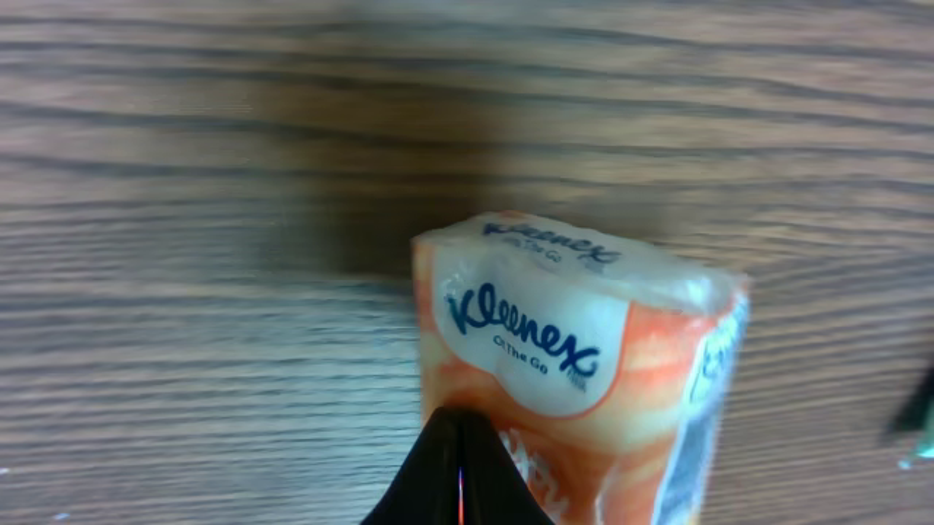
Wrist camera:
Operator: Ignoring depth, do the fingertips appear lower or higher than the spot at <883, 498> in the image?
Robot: Higher.
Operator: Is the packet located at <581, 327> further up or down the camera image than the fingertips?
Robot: Up.
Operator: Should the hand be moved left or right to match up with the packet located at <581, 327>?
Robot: Right.
